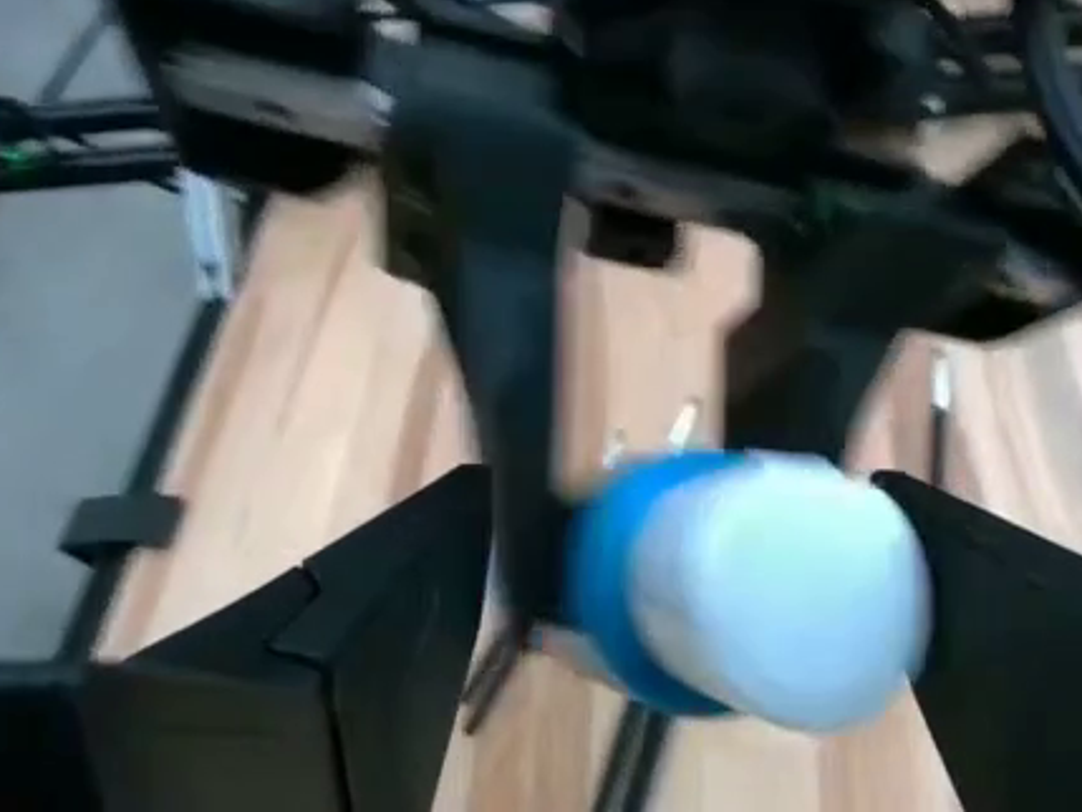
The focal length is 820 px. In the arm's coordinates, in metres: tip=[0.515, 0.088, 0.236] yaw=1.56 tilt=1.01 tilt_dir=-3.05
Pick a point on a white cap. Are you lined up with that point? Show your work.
White cap: at (780, 568)
Spot straight below the gripper: (684, 501)
Gap right in the image ≈ 0.010 m
Gap up in the image ≈ -0.018 m
Image right, in the arm's axes = (cos(yaw), sin(yaw)) = (cos(1.56), sin(1.56)) = (0.011, 1.000)
Image up, in the arm's axes = (-sin(yaw), cos(yaw)) = (-1.000, 0.011)
Move = gap right * image right + gap up * image up = 0.010 * (0.011, 1.000) + (-0.018) * (-1.000, 0.011) = (0.018, 0.010) m
Goal = tip + move = (0.515, 0.088) + (0.018, 0.010) = (0.533, 0.098) m
Distance to move = sqrt(0.018^2 + 0.010^2) = 0.021 m
Lined up (within 0.02 m)? 0.021 >= 0.02, so no
